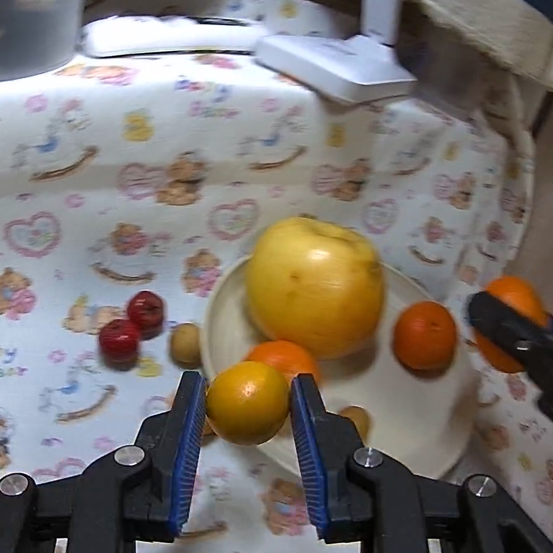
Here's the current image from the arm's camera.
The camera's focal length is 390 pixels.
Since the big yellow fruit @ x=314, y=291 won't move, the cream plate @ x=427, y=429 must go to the left in the image to meet it.
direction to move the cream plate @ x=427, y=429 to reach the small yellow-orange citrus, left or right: left
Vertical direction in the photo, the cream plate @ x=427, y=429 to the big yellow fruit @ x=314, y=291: up.
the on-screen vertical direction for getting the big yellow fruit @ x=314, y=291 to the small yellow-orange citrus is down
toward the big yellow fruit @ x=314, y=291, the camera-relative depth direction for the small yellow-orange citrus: farther
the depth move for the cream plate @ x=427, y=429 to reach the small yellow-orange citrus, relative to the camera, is closer
